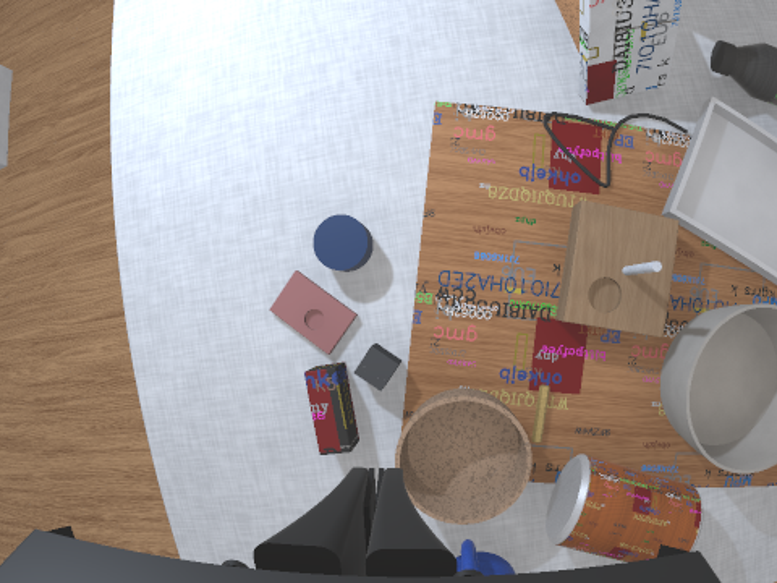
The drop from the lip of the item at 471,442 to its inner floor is 4 centimetres.
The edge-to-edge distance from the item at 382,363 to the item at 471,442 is 3 centimetres.
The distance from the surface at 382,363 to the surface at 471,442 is 10 centimetres.
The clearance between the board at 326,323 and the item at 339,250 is 2 centimetres.
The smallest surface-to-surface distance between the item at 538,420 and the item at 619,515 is 3 centimetres.
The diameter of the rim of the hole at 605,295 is 3 centimetres.
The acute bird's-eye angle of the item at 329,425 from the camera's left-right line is 81°.
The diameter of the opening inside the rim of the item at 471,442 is 9 centimetres.
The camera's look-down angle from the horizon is 83°.
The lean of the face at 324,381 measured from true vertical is 90°.
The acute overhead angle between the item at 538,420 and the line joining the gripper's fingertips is 83°.
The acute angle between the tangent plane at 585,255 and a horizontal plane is 0°.
